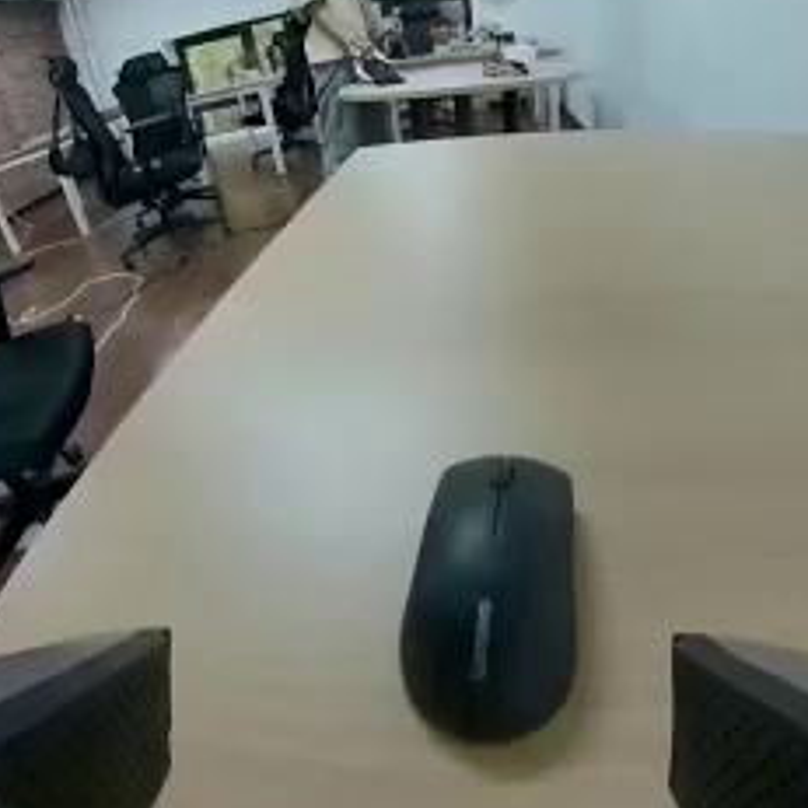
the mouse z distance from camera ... 0.160 metres.
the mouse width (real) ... 0.055 metres.
